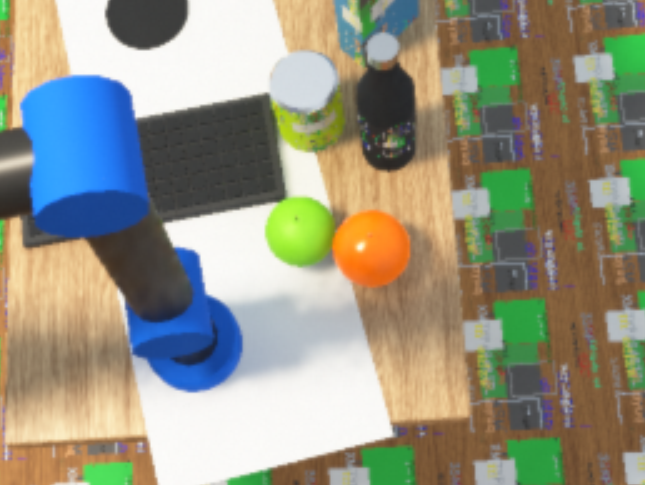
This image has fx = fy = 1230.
Is the gap between the camera and the can at (306, 101) smaller than 0.7 m? Reply YES or NO.
NO
Is the gap between the camera and point (103, 23) smaller than 0.99 m? Reply YES or NO.
NO
Is the gap between the camera and point (308, 241) smaller than 2.6 m? Reply YES or NO.
YES
